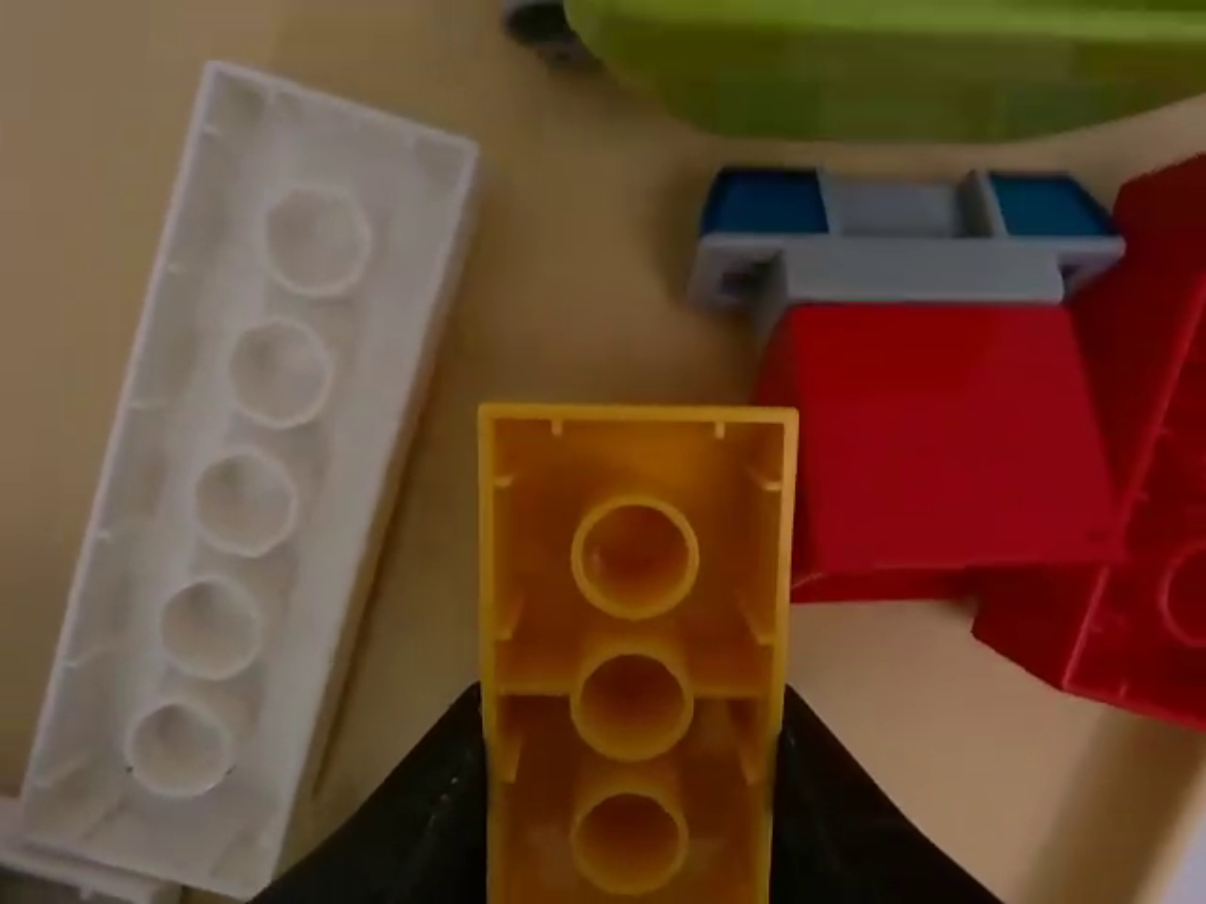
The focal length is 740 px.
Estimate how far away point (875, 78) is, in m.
0.065
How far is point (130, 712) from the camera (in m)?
0.094
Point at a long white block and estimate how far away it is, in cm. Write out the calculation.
Location: (266, 434)
Opposite edges: (108, 451), (381, 521)
Span in the image = √((381 - 108)² + (521 - 451)²) = 282 px
Physical span ≈ 3.3 cm
Depth = focal length · physical span / span in the image = 740 · 3.3 / 282 = 8.7 cm
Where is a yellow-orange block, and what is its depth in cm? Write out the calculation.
Location: (635, 567)
Opposite edges: (483, 654), (784, 654)
Span in the image = 784 - 483 = 301 px
Physical span ≈ 3.2 cm
Depth = focal length · physical span / span in the image = 740 · 3.2 / 301 = 7.9 cm
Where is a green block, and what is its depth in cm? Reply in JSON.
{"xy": [905, 64], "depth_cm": 6.2}
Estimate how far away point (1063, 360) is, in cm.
8.0
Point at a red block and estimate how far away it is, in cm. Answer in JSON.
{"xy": [933, 443], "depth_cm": 7.8}
